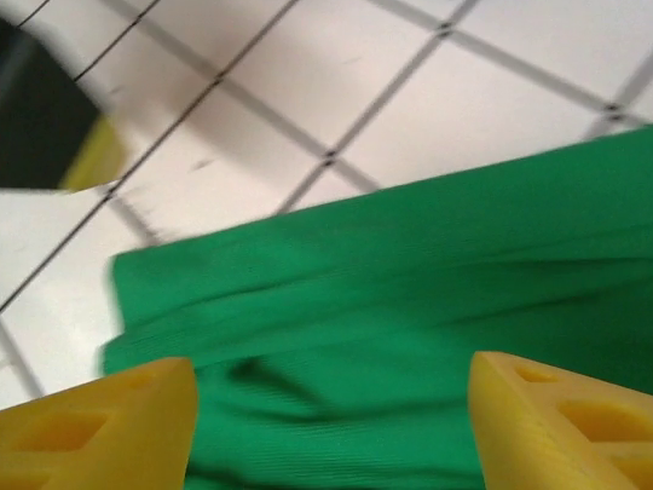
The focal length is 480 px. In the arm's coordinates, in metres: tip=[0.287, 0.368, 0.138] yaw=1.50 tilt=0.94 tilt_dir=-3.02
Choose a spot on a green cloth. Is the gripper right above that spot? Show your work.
Green cloth: at (329, 323)
Where the gripper would land: (405, 408)
Error right in the image ~ -0.032 m
Error up in the image ~ 0.037 m
Image right, in the arm's axes = (cos(yaw), sin(yaw)) = (cos(1.50), sin(1.50)) = (0.071, 0.997)
Image up, in the arm's axes = (-sin(yaw), cos(yaw)) = (-0.997, 0.071)
Move = error right * image right + error up * image up = -0.032 * (0.071, 0.997) + 0.037 * (-0.997, 0.071) = (-0.039, -0.029) m
New position = tip + move = (0.287, 0.368) + (-0.039, -0.029) = (0.248, 0.339) m
Distance to move = sqrt((-0.039)**2 + (-0.029)**2) = 0.049 m
Lined up (within 0.02 m)? 0.049 >= 0.02, so no
